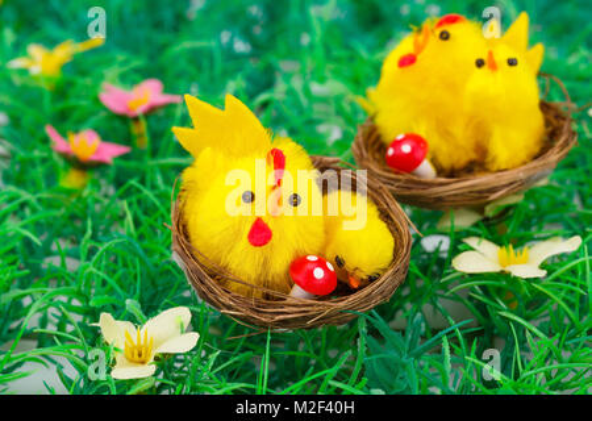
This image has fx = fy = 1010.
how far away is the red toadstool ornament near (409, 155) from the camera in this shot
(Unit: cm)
30.4 cm
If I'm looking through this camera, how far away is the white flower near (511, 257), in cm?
29.7 cm
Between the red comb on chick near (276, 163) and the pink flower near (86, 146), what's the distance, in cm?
10.3 cm
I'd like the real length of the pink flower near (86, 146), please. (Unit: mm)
29 mm
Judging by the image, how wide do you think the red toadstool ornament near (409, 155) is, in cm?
1.2 cm
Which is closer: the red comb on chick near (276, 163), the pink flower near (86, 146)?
the red comb on chick
